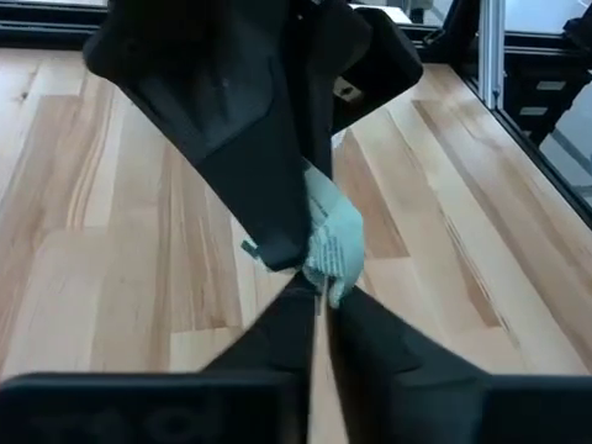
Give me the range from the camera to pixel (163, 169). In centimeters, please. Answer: approximately 33.3 centimeters
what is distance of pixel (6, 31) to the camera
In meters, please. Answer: approximately 0.417 meters
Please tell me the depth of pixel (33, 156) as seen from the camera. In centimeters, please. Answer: approximately 32.2 centimeters
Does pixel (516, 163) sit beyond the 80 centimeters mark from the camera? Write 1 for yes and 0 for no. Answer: 0
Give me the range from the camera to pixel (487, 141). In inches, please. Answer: approximately 17.1 inches
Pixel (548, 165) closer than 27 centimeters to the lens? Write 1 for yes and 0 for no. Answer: 0
